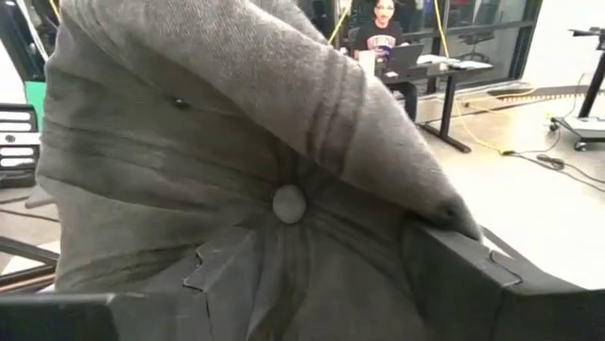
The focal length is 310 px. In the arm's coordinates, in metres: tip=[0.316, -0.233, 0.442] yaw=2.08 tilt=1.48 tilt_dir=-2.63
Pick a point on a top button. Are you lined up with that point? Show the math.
Top button: pixel (288, 202)
Spot straight below the gripper: (338, 222)
Gap right in the image ≈ -0.017 m
Gap up in the image ≈ 0.000 m
Image right, in the arm's axes = (cos(yaw), sin(yaw)) = (cos(2.08), sin(2.08)) = (-0.487, 0.873)
Image up, in the arm's axes = (-sin(yaw), cos(yaw)) = (-0.873, -0.487)
Move = gap right × image right + gap up × image up = -0.017 × (-0.487, 0.873) + 0.000 × (-0.873, -0.487) = (0.008, -0.015) m
New position = tip + move = (0.316, -0.233) + (0.008, -0.015) = (0.324, -0.248) m
Distance to move = √(0.008² + (-0.015)²) = 0.017 m
Lined up (within 0.02 m)? 0.017 < 0.02, so yes
